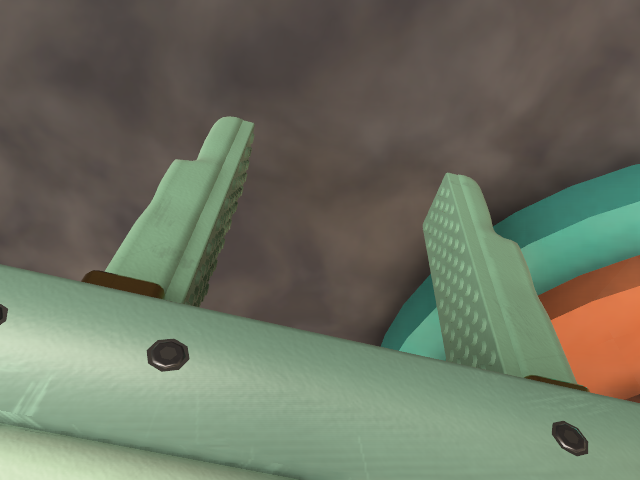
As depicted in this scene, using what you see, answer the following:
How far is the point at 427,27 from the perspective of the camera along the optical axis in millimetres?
142

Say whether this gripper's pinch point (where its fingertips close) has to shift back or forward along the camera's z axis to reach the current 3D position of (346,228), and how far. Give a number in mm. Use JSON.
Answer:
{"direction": "forward", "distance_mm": 32}

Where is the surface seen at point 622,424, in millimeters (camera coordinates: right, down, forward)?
(40, 25, 68)

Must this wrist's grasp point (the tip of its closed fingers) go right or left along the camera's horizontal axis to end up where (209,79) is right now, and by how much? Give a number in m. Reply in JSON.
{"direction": "left", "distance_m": 0.040}

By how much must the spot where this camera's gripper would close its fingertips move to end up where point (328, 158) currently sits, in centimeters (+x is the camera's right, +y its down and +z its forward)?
(-0.4, -0.8, 1.6)

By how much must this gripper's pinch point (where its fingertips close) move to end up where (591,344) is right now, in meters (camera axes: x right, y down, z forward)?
(0.081, 0.053, 0.014)

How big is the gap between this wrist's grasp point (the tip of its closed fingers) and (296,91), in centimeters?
3.0

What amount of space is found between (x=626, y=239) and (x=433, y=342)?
0.235 ft

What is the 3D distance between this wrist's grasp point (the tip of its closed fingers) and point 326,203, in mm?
27

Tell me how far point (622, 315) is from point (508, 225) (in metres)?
0.044

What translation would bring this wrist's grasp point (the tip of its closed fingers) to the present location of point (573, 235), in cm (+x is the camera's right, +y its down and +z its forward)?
(7.1, 1.7, 0.6)

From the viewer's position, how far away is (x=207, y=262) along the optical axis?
4.00 inches

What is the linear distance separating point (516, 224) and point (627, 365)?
0.195 feet

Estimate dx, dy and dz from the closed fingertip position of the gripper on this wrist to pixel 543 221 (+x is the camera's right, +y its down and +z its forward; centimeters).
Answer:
(6.5, 1.3, 1.3)

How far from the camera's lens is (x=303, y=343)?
0.066 m

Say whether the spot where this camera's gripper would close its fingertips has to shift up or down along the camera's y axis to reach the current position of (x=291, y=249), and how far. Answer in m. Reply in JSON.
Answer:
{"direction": "down", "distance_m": 0.022}

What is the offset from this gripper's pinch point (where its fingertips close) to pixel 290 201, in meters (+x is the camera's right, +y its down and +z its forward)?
(-0.017, 0.005, 0.027)

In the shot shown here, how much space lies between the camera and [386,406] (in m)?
0.061

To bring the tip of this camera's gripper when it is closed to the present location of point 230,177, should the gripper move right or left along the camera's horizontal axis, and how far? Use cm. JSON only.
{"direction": "left", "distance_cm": 2.7}

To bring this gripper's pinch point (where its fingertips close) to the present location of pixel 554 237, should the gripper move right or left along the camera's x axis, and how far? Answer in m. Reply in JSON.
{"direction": "right", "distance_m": 0.066}
